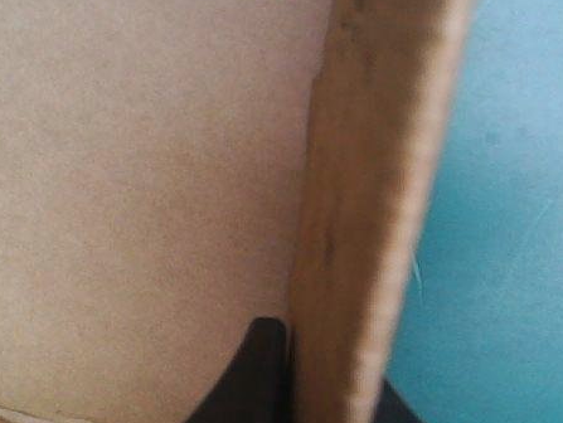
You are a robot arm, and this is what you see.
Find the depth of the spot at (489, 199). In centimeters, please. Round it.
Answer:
about 15 cm
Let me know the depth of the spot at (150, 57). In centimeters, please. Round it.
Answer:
about 15 cm
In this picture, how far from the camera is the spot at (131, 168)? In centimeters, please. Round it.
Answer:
about 16 cm
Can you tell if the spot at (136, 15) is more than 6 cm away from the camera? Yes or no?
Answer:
yes
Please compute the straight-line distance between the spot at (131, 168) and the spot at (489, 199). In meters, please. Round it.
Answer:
about 0.09 m
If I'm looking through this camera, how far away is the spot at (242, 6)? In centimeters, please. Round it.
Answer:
about 15 cm
